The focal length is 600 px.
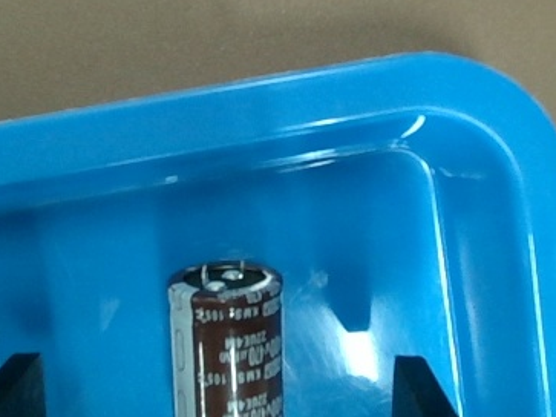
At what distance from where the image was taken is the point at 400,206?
0.561 feet

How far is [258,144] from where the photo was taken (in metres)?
0.139

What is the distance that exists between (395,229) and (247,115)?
0.203ft

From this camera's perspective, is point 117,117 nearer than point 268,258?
Yes

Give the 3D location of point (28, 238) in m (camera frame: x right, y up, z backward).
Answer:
(-0.071, -0.008, -0.167)

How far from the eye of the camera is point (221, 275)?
0.160 metres

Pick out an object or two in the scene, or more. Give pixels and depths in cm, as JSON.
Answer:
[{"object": "upright capacitor", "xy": [225, 365], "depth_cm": 14.7}]

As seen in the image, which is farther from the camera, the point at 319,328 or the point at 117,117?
the point at 319,328

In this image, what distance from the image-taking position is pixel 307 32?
0.162 m

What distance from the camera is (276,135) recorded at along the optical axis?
0.136 metres

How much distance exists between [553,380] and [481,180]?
0.052 m

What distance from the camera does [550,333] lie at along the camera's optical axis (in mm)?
148

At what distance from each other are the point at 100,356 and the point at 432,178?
0.109 metres

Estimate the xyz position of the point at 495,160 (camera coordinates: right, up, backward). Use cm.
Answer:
(5.2, 1.2, -14.3)

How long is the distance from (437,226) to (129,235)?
8.8 centimetres

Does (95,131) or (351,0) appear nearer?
(95,131)

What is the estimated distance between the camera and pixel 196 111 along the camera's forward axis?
0.439 feet

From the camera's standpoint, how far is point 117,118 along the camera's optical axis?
0.133 meters
